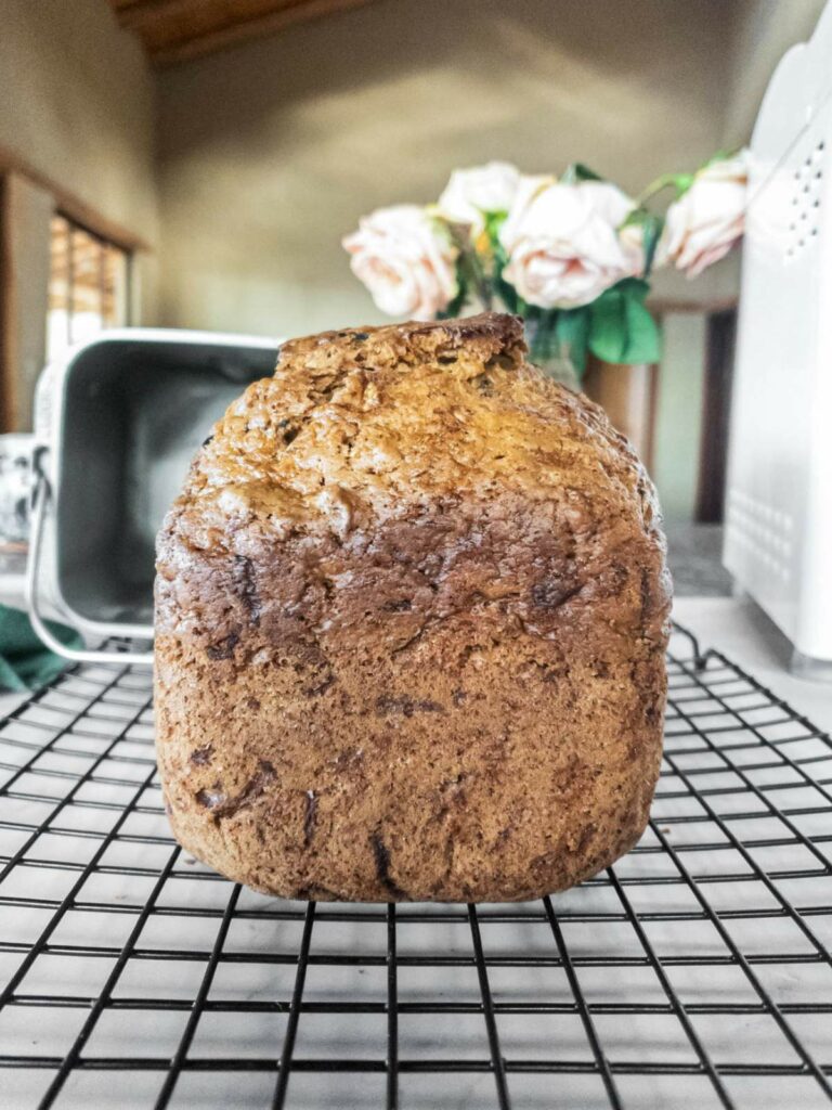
Q1. I want to know how far the loaf of bread at (413,626) is from the camera. Report lengths in inches. Number only.
A1. 9.8

Q2. What is the distance between the camera and the bread machine pan at (120,468)? Report lengths in inches. Number only.
A2. 17.4

Q3. In this picture, how far from the camera is pixel (203,796)? Report lengths in inches. Number only.
A3. 9.8

Q4. What depth would a depth sensor at the camera report for pixel (342,589)? Report lengths in inches. Number only.
A4. 9.7

Q5. Estimate how far from the lens pixel (551,670) is. Report lengths in inches. Number only.
A5. 9.8

